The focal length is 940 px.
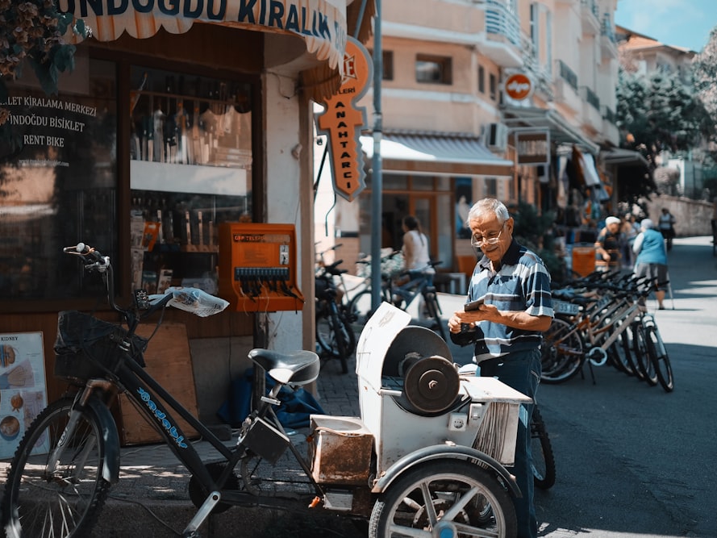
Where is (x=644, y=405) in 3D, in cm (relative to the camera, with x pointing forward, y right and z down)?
(925, 282, 134)

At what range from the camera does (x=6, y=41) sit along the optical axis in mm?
4777

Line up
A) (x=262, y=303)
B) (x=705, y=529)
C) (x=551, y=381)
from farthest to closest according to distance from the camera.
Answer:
(x=551, y=381), (x=262, y=303), (x=705, y=529)

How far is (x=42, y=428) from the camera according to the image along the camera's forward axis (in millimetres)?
4519

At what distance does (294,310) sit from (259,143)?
5.19 ft

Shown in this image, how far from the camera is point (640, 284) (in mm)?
10408

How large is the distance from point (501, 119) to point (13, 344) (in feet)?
74.2

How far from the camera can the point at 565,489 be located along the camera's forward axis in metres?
6.26

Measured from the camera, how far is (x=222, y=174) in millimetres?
8007

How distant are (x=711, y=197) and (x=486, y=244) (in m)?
64.9

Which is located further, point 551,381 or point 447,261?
point 447,261

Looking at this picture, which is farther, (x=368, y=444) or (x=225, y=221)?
(x=225, y=221)

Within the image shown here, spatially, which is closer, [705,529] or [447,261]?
[705,529]

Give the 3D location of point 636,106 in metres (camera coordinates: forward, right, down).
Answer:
(50.79, 15.04, -8.81)

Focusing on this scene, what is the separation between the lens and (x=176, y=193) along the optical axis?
305 inches

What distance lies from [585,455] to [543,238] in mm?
16073

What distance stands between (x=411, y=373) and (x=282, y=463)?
217 cm

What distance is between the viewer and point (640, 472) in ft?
21.9

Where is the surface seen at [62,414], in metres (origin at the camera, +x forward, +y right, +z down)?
(4.55, -1.43, 0.71)

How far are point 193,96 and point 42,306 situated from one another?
2225 millimetres

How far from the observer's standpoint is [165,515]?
16.9 ft

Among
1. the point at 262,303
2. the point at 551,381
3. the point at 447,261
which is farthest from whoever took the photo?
the point at 447,261

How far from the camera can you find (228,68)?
792 centimetres
